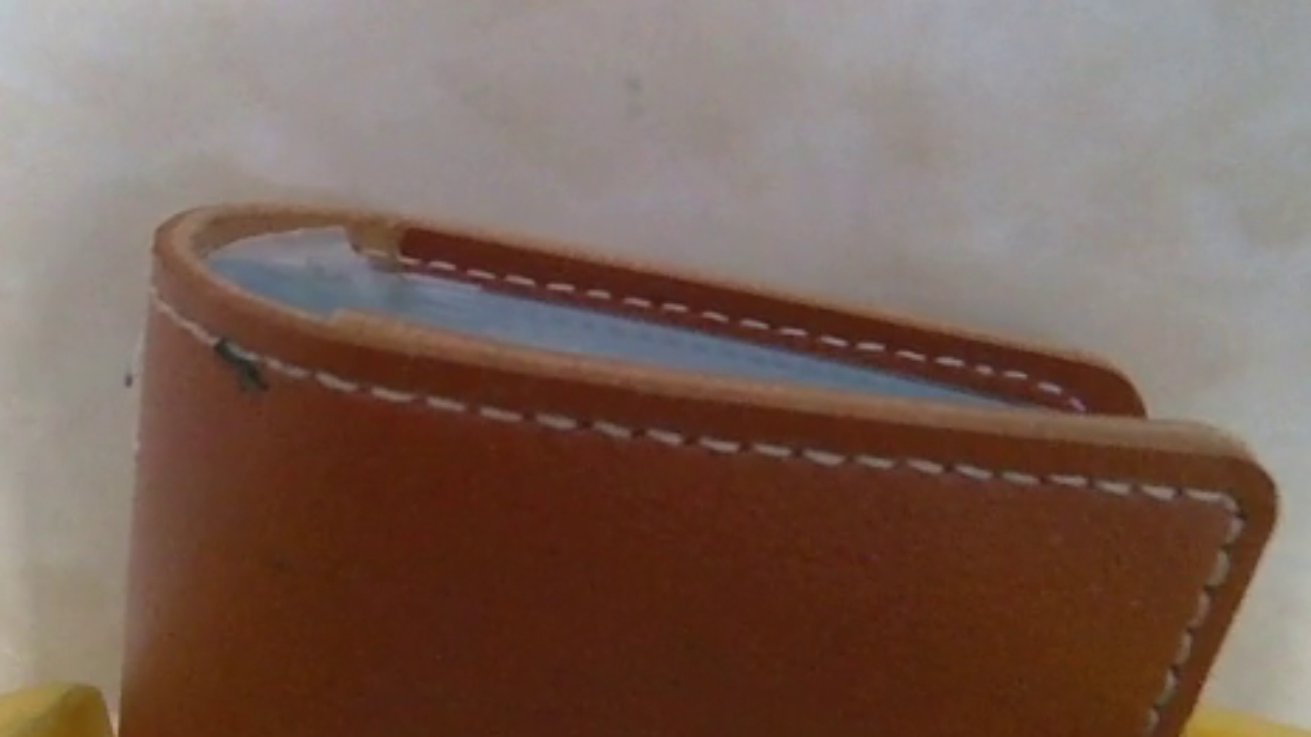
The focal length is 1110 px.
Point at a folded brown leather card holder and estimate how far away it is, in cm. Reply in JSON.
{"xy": [654, 561], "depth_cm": 6.2}
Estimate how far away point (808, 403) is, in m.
0.06
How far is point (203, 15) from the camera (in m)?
0.08
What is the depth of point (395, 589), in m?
0.06
